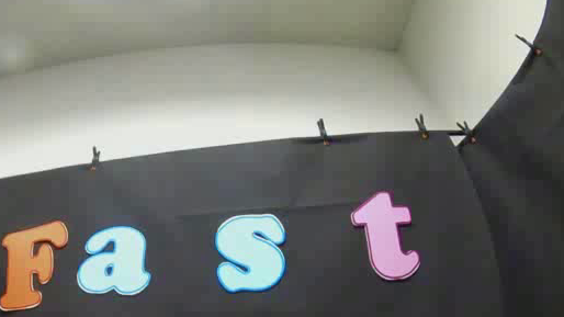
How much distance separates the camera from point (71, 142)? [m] 1.84 metres
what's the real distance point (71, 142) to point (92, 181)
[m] 1.06 metres
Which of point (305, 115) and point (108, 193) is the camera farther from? point (305, 115)
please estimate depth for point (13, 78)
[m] 2.18 metres
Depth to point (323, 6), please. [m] 2.41 metres
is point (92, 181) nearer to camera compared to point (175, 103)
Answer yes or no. yes
